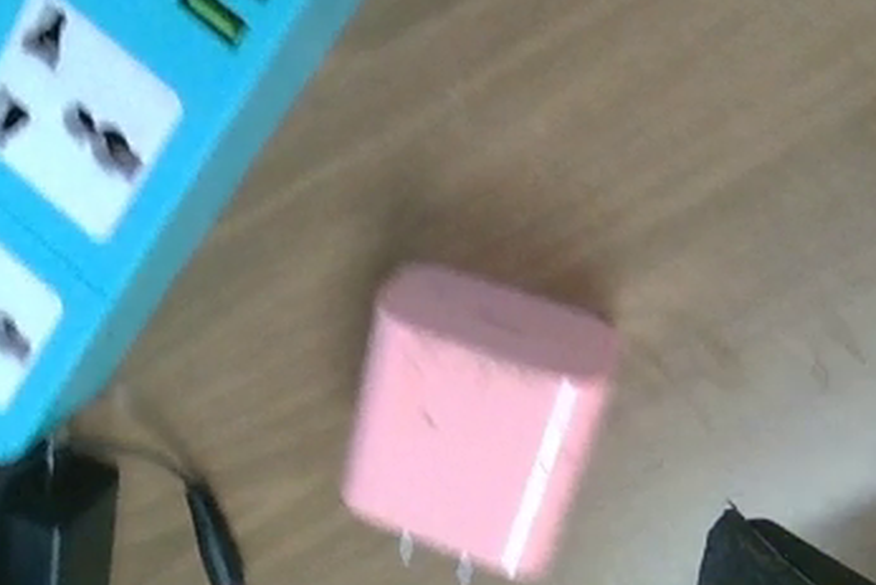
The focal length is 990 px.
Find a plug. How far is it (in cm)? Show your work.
Pixel: (479, 419)
Endpoints: (434, 548), (511, 286)
Apparent size = sqrt((511 - 434)^2 + (548 - 286)^2) = 273 px
Physical size ≈ 5.0 cm
Depth = focal length * physical size / apparent size = 990 * 5.0 / 273 = 18.1 cm
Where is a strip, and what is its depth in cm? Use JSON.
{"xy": [150, 44], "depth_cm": 16.2}
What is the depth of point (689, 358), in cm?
18.0
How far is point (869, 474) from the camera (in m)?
0.17
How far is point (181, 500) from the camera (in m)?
0.23
